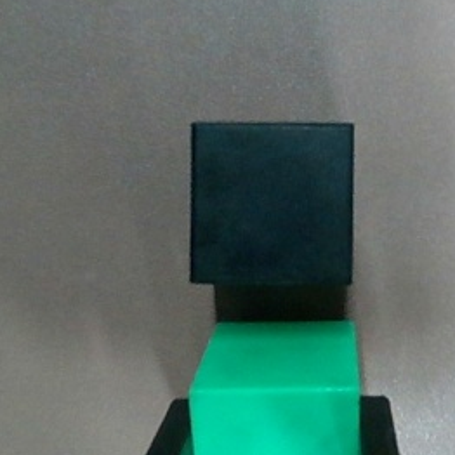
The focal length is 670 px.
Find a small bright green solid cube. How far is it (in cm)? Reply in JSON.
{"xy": [275, 393], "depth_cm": 13.4}
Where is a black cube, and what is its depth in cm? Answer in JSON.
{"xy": [271, 181], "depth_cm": 13.6}
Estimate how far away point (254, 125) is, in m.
0.136
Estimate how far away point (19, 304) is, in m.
0.174
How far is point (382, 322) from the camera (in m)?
0.176
